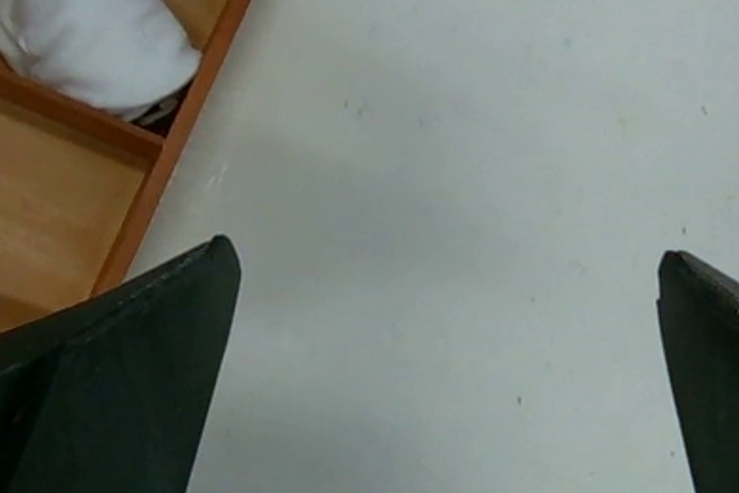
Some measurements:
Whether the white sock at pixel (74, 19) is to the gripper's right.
no
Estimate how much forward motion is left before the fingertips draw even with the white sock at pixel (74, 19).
11.3 cm
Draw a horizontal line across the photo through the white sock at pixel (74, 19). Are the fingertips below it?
yes
